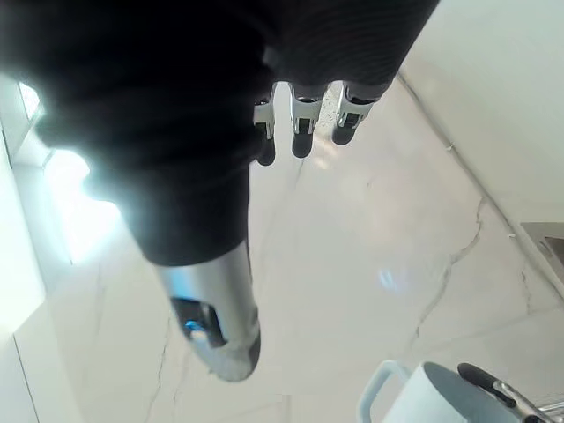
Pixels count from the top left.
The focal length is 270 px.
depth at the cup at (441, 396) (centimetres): 16
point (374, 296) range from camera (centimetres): 63
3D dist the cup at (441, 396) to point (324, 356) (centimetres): 56
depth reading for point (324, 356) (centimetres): 67
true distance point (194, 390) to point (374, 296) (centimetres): 48
